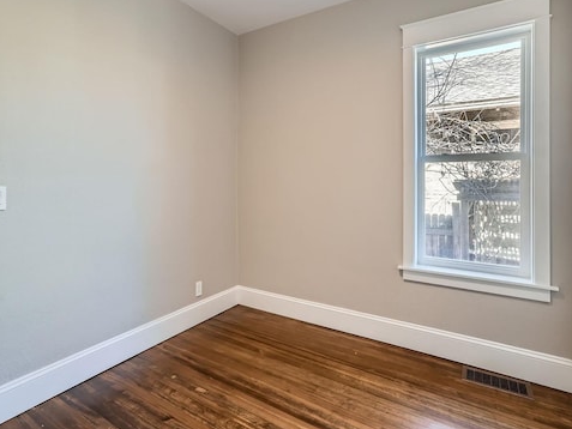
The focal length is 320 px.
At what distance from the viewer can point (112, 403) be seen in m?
1.98

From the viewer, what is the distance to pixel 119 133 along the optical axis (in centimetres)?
226

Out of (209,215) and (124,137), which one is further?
(209,215)

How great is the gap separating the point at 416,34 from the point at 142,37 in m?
2.10

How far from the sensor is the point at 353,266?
287 cm

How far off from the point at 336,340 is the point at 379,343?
0.34 meters

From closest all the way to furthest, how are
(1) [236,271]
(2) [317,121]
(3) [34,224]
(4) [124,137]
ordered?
(3) [34,224], (4) [124,137], (2) [317,121], (1) [236,271]

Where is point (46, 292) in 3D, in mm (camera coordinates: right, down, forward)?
(-1444, 461, 1953)

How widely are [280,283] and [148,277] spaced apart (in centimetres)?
126

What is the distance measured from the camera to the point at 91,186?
2.13m

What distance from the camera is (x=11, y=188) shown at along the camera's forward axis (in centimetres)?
174

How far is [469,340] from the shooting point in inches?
95.4

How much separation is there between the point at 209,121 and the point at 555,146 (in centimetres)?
264

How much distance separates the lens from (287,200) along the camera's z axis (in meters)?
3.16

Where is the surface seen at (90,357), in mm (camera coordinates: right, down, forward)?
(-1301, 937, 2206)

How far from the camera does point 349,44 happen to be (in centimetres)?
268

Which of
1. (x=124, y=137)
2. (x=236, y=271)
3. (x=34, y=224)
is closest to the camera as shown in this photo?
(x=34, y=224)

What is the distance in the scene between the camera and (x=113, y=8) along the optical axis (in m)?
2.13

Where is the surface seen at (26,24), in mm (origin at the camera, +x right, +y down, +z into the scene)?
(-1473, -1084, 1708)

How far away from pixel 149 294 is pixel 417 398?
199cm

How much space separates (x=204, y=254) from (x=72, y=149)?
1.47 m

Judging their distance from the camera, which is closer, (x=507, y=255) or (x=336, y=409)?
(x=336, y=409)

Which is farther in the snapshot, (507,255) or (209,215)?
(209,215)
